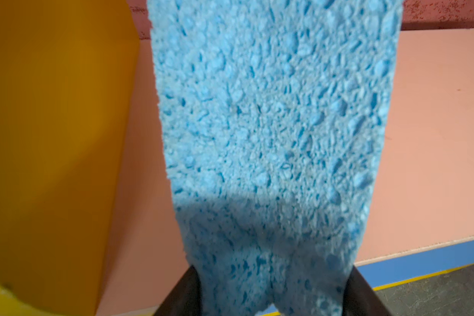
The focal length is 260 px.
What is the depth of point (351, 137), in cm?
6.9
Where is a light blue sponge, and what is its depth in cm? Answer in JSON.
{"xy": [274, 40], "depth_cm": 6.5}
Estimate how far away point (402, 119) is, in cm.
20.6
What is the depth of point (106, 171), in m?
0.145
